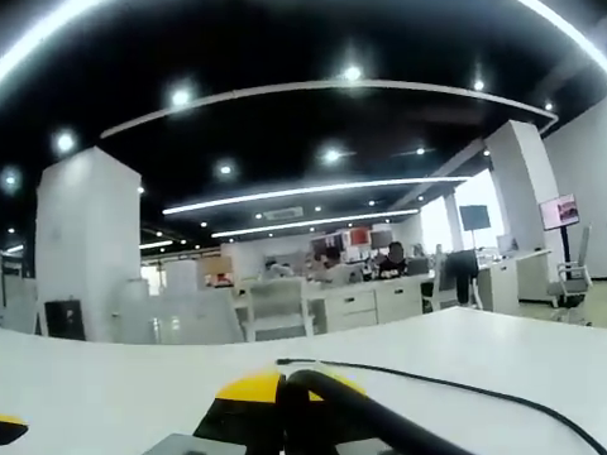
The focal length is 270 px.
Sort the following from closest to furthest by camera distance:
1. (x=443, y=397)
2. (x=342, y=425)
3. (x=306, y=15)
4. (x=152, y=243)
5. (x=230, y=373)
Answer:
(x=342, y=425)
(x=443, y=397)
(x=230, y=373)
(x=306, y=15)
(x=152, y=243)

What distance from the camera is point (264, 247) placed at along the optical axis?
5.002 metres

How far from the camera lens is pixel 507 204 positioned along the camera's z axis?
3140 millimetres

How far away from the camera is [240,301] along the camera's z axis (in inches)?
77.02

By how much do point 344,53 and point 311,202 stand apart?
9.364 ft

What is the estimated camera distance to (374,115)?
3266mm

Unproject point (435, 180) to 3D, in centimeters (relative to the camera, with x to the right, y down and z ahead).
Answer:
(269.4, -98.5, 493.7)

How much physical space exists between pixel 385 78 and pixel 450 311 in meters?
2.692

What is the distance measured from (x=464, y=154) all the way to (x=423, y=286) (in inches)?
141.06

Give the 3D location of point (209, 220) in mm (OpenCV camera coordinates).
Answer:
(-1712, -136, 4676)

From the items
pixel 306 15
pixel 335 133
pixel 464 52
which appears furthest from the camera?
pixel 335 133

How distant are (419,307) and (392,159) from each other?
3287 millimetres

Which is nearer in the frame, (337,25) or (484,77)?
(337,25)

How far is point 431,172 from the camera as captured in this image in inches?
206.33

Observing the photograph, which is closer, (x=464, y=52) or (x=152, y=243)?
(x=464, y=52)

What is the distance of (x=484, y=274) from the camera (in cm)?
210.0

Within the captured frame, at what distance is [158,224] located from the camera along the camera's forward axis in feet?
15.318

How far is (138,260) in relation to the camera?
2855mm

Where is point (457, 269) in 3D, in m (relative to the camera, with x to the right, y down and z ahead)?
(1.202, 0.314, 1.826)

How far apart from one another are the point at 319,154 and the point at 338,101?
4.391ft

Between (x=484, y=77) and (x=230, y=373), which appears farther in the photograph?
(x=484, y=77)

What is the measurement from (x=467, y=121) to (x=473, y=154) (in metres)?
1.159

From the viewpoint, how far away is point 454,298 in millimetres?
1906
